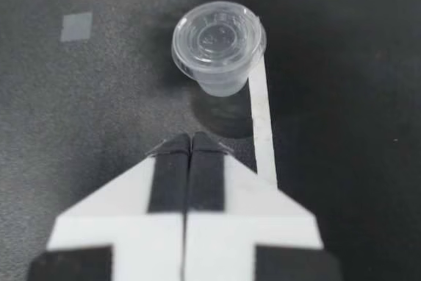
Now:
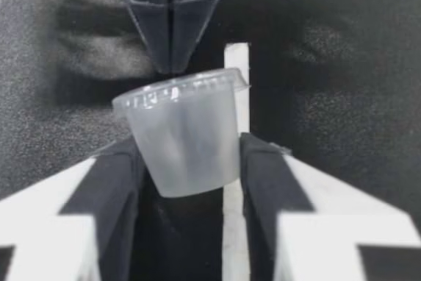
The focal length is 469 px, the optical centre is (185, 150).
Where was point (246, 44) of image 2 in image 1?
[257, 16]
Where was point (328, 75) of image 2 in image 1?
[315, 28]
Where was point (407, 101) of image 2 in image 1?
[372, 37]
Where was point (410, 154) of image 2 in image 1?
[378, 67]
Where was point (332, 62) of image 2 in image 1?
[317, 20]
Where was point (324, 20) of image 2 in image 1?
out of view
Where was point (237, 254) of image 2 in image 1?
[263, 141]
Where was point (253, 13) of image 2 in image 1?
out of view
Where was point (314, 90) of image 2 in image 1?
[306, 37]
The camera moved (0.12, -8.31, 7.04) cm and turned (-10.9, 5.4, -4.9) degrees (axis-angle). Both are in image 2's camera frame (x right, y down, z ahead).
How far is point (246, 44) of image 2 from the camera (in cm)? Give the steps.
Same point in image 1: (257, 16)
Lens distortion: small
Corrected for the turn = (257, 16) rotated by (10.9, -5.4, 4.9) degrees = (232, -80)
Parallax in y = -80 - 44 = -124 px
Pixels from centre = -80 - 150 = -230 px
Depth = (focal length · move down - pixels from centre · move ahead) / parallax = (469 · (-8.31) - (-230) · 7.04) / (-124) = (-3897.39 - (-1619.2)) / (-124) = -2278.19 / (-124) = 18.4 cm
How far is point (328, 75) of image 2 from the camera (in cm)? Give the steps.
Same point in image 1: (315, 28)
Lens distortion: small
Corrected for the turn = (315, 28) rotated by (10.9, -5.4, 4.9) degrees = (290, -59)
Parallax in y = -59 - 75 = -134 px
Pixels from centre = -59 - 150 = -209 px
Depth = (focal length · move down - pixels from centre · move ahead) / parallax = (469 · (-8.31) - (-209) · 7.04) / (-134) = (-3897.39 - (-1471.36)) / (-134) = -2426.03 / (-134) = 18.1 cm
